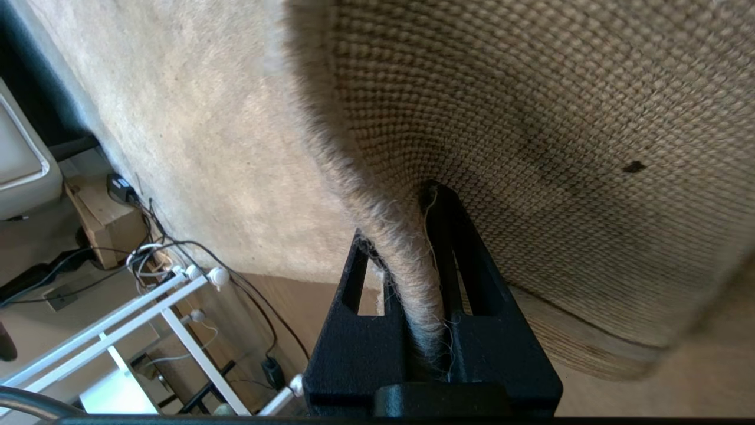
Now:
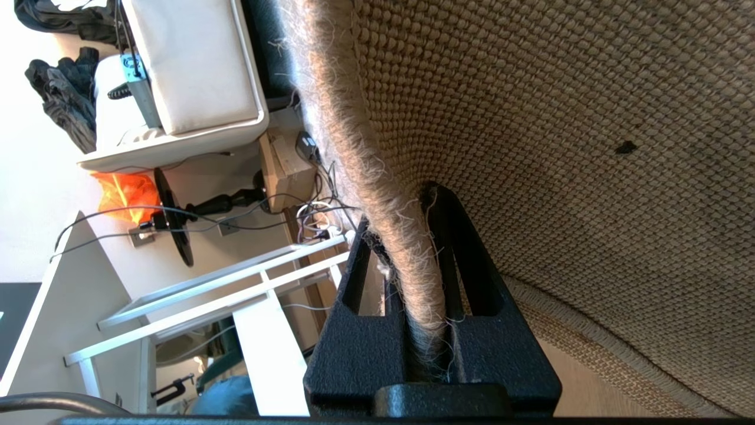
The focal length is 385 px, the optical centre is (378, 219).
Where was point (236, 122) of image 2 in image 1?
[12, 180]
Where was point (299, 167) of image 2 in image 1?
[118, 213]
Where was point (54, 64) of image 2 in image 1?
out of view
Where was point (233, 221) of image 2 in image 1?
[65, 289]
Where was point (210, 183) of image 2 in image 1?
[22, 256]
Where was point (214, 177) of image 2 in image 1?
[25, 247]
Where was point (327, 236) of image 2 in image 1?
[173, 278]
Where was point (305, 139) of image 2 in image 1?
[116, 181]
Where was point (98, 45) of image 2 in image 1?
out of view
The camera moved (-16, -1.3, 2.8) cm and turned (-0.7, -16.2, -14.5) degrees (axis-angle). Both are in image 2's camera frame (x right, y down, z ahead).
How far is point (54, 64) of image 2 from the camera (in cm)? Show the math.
In image 1: out of view, so can't triangulate
Depth by eye ~ 164.6 cm
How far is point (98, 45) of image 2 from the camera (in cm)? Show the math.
In image 1: out of view, so can't triangulate
Depth by eye ~ 163.2 cm
